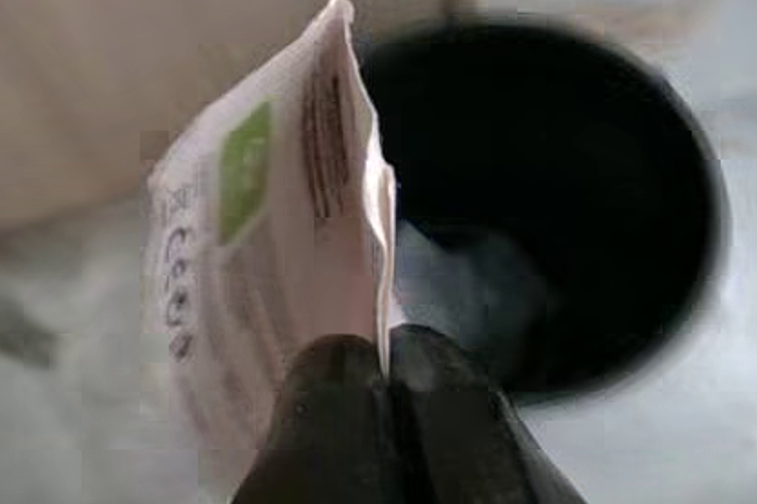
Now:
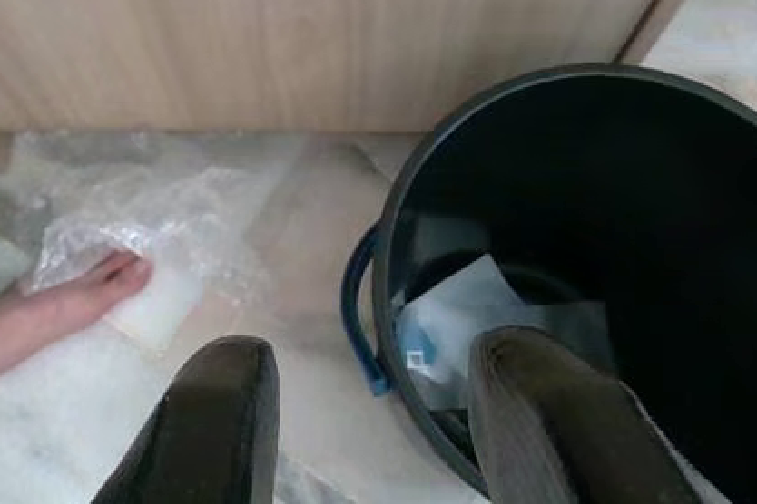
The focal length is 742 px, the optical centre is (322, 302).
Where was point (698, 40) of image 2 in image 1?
out of view
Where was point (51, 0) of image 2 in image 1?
out of view
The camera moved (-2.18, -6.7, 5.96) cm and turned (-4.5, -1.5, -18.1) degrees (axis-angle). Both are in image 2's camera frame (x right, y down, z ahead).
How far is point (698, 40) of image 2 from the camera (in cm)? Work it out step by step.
In image 1: out of view, so can't triangulate
Depth: about 78.5 cm
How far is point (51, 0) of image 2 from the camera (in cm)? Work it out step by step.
In image 1: out of view, so can't triangulate
Depth: about 52.5 cm
